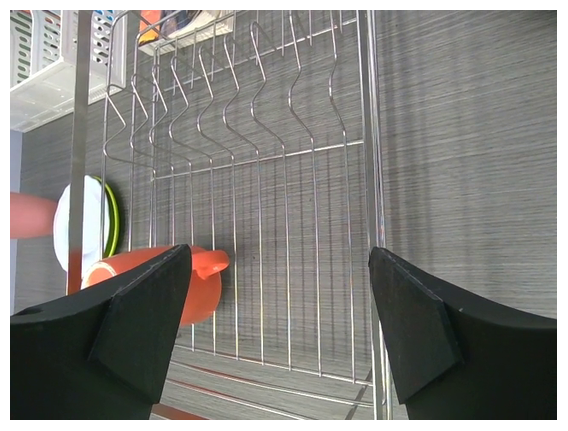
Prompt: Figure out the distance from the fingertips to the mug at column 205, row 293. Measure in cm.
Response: Around 19.4 cm to the mug at column 205, row 293.

